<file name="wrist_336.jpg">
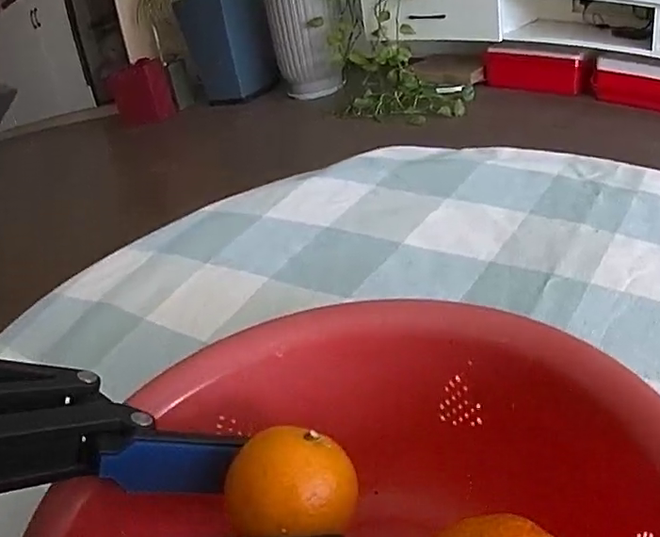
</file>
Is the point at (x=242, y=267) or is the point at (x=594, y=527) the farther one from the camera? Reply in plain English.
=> Comparing the point at (x=242, y=267) with the point at (x=594, y=527), the object at greater depth is the point at (x=242, y=267).
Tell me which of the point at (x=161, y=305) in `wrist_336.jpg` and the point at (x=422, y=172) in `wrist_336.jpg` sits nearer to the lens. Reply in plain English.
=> Looking at the point at (x=161, y=305) in `wrist_336.jpg` and the point at (x=422, y=172) in `wrist_336.jpg`, the camera sits closer to the point at (x=161, y=305) in `wrist_336.jpg`.
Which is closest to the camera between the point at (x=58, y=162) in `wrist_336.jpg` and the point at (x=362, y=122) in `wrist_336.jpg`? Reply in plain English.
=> Of the point at (x=58, y=162) in `wrist_336.jpg` and the point at (x=362, y=122) in `wrist_336.jpg`, the one in front from the camera's view is the point at (x=362, y=122) in `wrist_336.jpg`.
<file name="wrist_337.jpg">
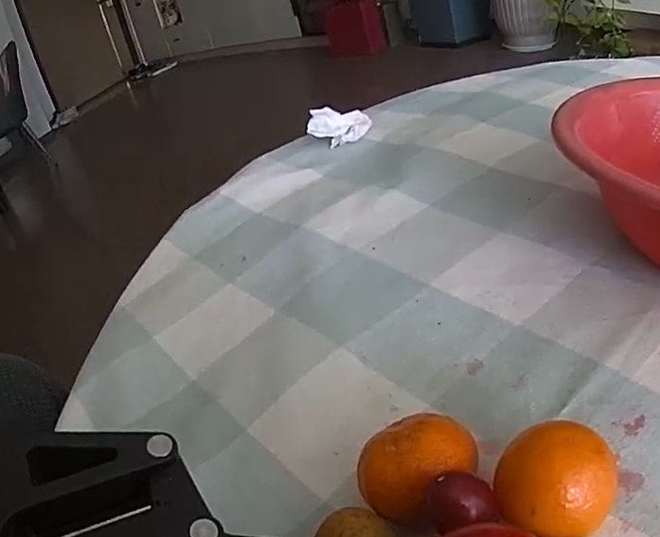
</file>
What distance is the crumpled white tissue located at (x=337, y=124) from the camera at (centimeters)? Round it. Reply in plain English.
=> Measured from the camera, the crumpled white tissue located at (x=337, y=124) is 44 centimetres away.
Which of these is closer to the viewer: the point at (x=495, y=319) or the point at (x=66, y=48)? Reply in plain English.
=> The nearer to the camera, of the point at (x=495, y=319) and the point at (x=66, y=48), is the point at (x=495, y=319).
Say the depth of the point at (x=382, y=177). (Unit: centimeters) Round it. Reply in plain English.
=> In camera coordinates, the point at (x=382, y=177) has a depth of 38 centimetres.
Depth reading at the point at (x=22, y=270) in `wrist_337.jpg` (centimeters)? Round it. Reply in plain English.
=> The point at (x=22, y=270) in `wrist_337.jpg` is at a depth of 227 centimetres.
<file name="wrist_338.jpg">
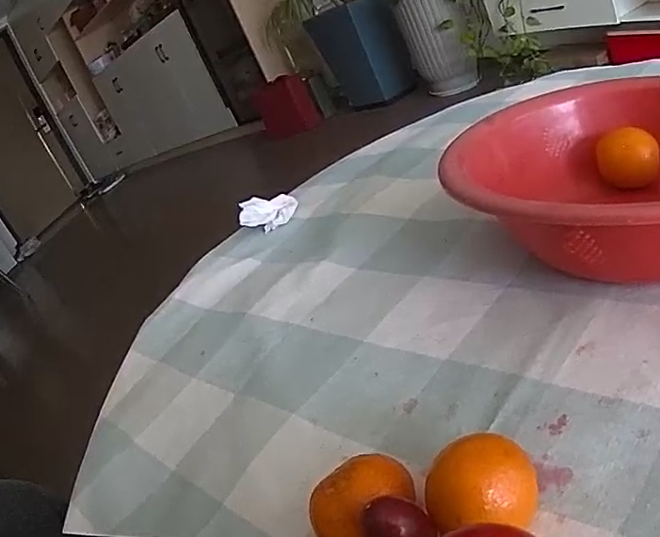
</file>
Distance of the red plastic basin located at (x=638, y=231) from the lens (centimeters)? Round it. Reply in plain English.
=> From where the picture was taken, the red plastic basin located at (x=638, y=231) is about 19 centimetres away.
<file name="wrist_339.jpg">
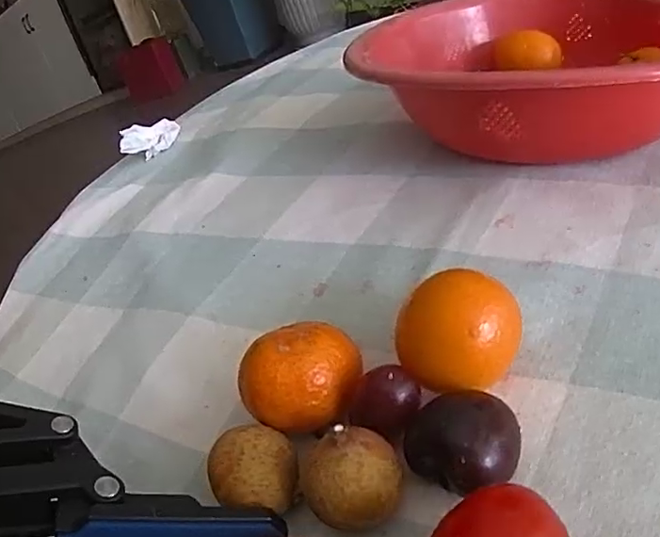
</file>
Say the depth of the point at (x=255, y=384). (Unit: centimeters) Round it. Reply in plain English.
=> Seen from the camera, the point at (x=255, y=384) lies at a depth of 16 centimetres.
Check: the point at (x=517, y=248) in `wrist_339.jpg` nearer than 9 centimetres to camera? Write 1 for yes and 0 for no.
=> 0
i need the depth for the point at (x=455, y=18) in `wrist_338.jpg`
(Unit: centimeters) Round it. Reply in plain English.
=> The distance from the camera to the point at (x=455, y=18) in `wrist_338.jpg` is 224 centimetres.
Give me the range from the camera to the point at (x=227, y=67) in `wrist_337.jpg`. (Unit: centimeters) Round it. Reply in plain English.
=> The point at (x=227, y=67) in `wrist_337.jpg` is at a depth of 394 centimetres.
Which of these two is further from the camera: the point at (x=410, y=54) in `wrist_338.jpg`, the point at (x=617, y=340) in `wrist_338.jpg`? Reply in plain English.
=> Measured from the camera, the farther of the point at (x=410, y=54) in `wrist_338.jpg` and the point at (x=617, y=340) in `wrist_338.jpg` is the point at (x=410, y=54) in `wrist_338.jpg`.
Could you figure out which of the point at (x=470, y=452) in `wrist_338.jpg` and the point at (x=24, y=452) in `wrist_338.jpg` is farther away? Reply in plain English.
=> Of the point at (x=470, y=452) in `wrist_338.jpg` and the point at (x=24, y=452) in `wrist_338.jpg`, the more remote from the camera is the point at (x=24, y=452) in `wrist_338.jpg`.
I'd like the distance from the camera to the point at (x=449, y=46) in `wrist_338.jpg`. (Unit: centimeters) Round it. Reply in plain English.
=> The range from the camera to the point at (x=449, y=46) in `wrist_338.jpg` is 231 centimetres.
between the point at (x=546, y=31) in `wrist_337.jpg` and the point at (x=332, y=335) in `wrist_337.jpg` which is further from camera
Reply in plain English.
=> Comparing the point at (x=546, y=31) in `wrist_337.jpg` with the point at (x=332, y=335) in `wrist_337.jpg`, the object at greater depth is the point at (x=546, y=31) in `wrist_337.jpg`.
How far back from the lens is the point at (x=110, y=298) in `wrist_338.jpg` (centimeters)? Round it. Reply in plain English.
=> Looking through the camera, the point at (x=110, y=298) in `wrist_338.jpg` is about 249 centimetres away.
